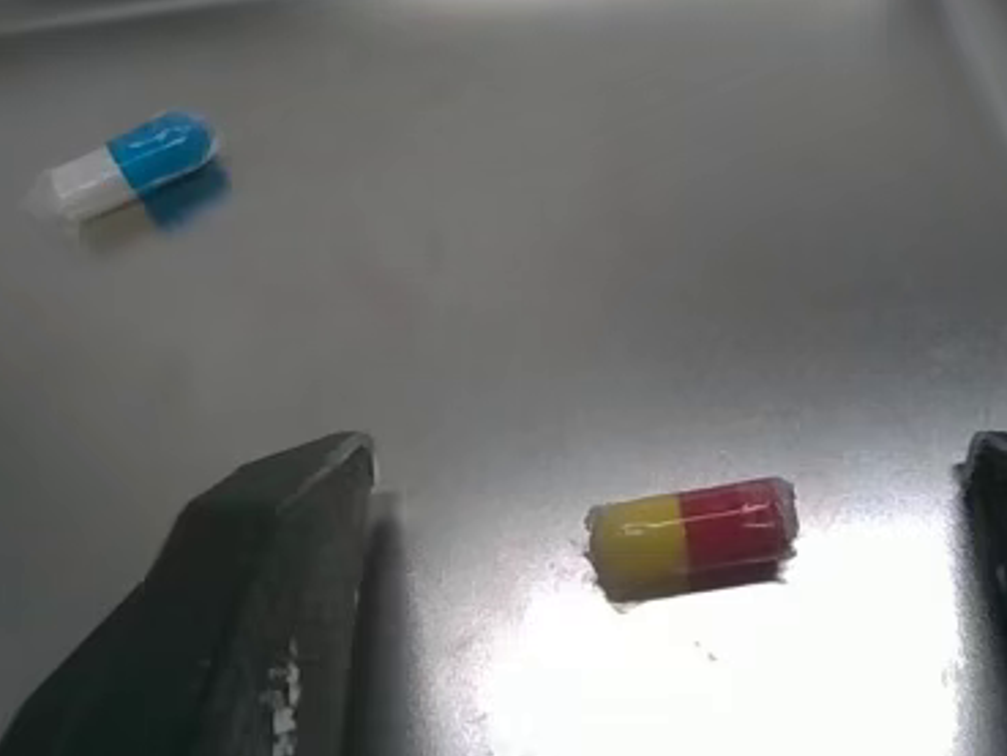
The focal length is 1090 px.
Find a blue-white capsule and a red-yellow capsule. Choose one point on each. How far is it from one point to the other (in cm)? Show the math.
Blue-white capsule: pixel (173, 146), depth ~ 13.0 cm
Red-yellow capsule: pixel (650, 541), depth ~ 10.0 cm
Gap across the image ~ 7.0 cm
Depth gap = 13.0 - 10.0 = 3.0 cm
Total distance = sqrt(gap across the image**2 + depth gap**2) = sqrt(7.0**2 + 3.0**2) = 7.6 cm
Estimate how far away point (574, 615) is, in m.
0.102
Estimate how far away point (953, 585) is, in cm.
10.0
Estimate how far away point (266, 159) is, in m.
0.137
